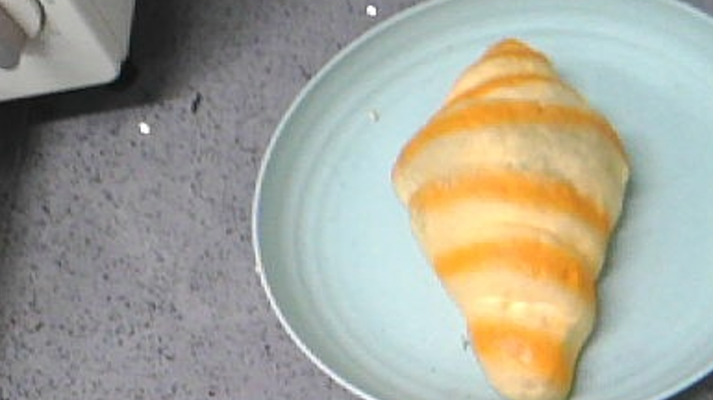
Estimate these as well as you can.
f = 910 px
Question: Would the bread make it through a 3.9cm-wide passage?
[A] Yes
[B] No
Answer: B

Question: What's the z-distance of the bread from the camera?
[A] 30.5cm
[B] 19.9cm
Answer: A

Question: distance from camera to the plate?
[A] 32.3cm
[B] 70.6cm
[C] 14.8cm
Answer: A

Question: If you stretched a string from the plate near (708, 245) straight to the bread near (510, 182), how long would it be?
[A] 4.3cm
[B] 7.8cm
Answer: B

